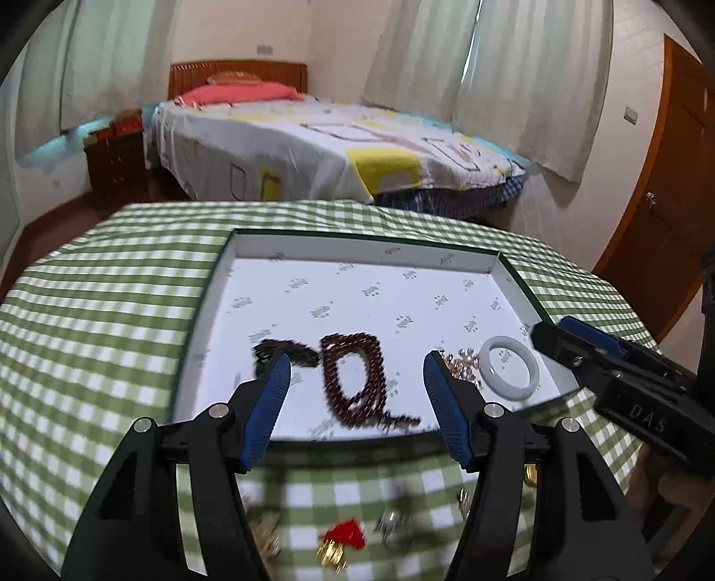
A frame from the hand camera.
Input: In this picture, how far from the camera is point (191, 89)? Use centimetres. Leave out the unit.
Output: 140.2
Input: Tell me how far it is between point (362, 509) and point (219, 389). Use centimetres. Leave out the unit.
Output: 12.4
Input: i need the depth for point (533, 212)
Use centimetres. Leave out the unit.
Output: 141.4
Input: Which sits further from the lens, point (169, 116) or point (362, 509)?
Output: point (169, 116)
